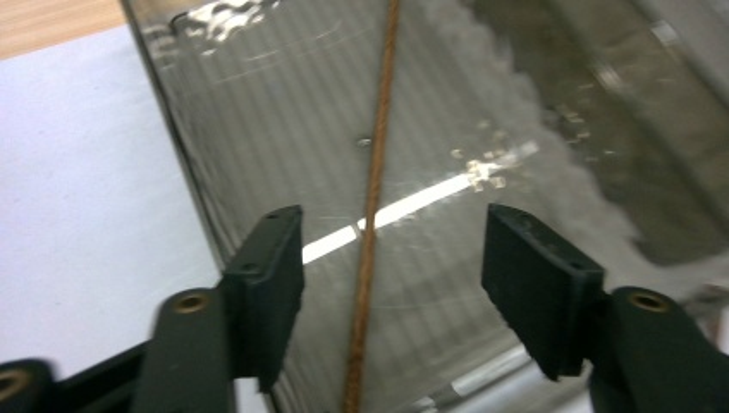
the spot at (502, 93) z distance from camera = 22.2 centimeters
the thin brown wooden chopstick at (373, 207) z-depth = 19.6 centimeters
distance from the thin brown wooden chopstick at (373, 207) to the spot at (327, 351) = 7.4 centimeters
camera range to the spot at (207, 110) = 21.2 centimeters
more distant of the spot at (508, 52) / the spot at (327, 351) = the spot at (508, 52)
estimated depth of the spot at (31, 276) = 18.2 centimeters
